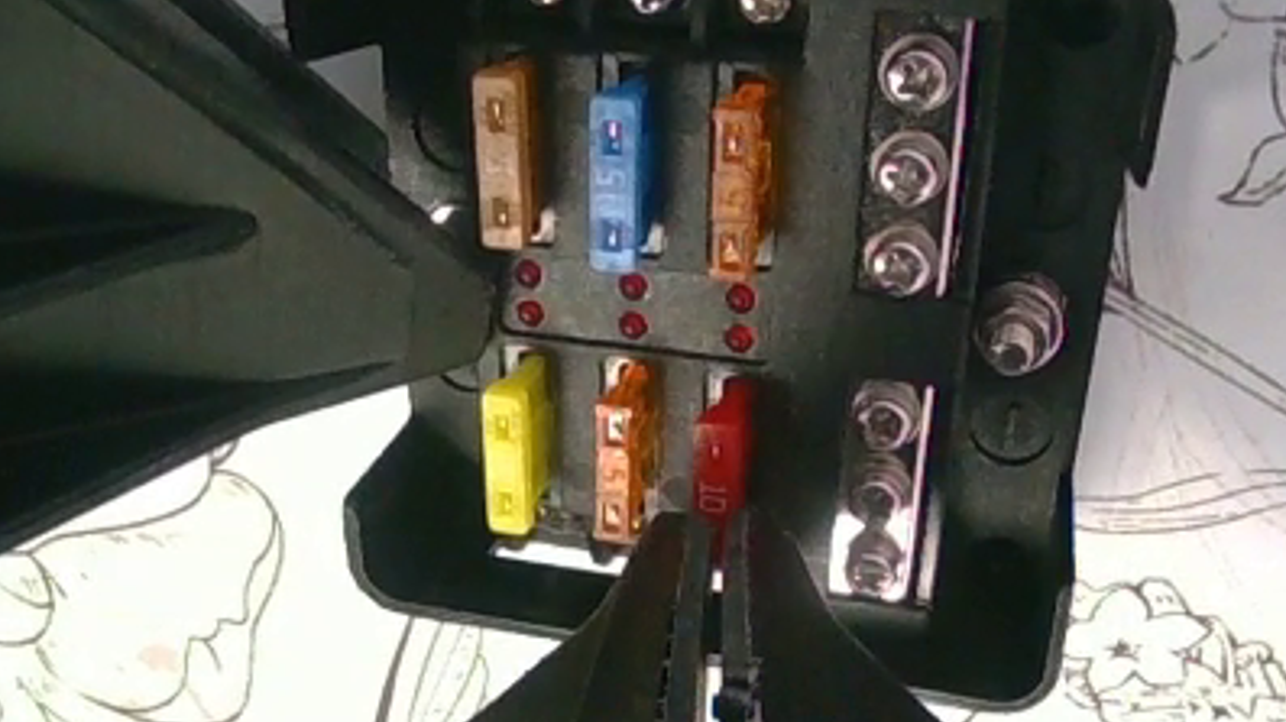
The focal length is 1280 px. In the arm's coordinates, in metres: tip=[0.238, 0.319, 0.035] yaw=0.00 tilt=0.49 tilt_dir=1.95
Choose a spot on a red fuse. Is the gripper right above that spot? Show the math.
Red fuse: at (723, 435)
Where the gripper would land: (735, 419)
Error right in the image ≈ 0.005 m
Error up in the image ≈ 0.015 m
Image right, in the arm's axes = (cos(yaw), sin(yaw)) = (cos(0.00), sin(0.00)) = (1.000, 0.000)
Image up, in the arm's axes = (-sin(yaw), cos(yaw)) = (0.000, 1.000)
Move = error right * image right + error up * image up = 0.005 * (1.000, 0.000) + 0.015 * (0.000, 1.000) = (0.005, 0.015) m
Goal = tip + move = (0.238, 0.319) + (0.005, 0.015) = (0.243, 0.334) m
Distance to move = sqrt(0.005^2 + 0.015^2) = 0.016 m
Lined up (within 0.02 m)? 0.016 < 0.02, so yes
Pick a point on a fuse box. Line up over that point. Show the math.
Fuse box: at (779, 176)
Where the gripper would land: (735, 419)
Error right in the image ≈ 0.010 m
Error up in the image ≈ 0.043 m
Image right, in the arm's axes = (cos(yaw), sin(yaw)) = (cos(0.00), sin(0.00)) = (1.000, 0.000)
Image up, in the arm's axes = (-sin(yaw), cos(yaw)) = (0.000, 1.000)
Move = error right * image right + error up * image up = 0.010 * (1.000, 0.000) + 0.043 * (0.000, 1.000) = (0.010, 0.043) m
Goal = tip + move = (0.238, 0.319) + (0.010, 0.043) = (0.248, 0.362) m
Distance to move = sqrt(0.010^2 + 0.043^2) = 0.044 m
Lined up already (within 0.02 m)? 0.044 >= 0.02, so no
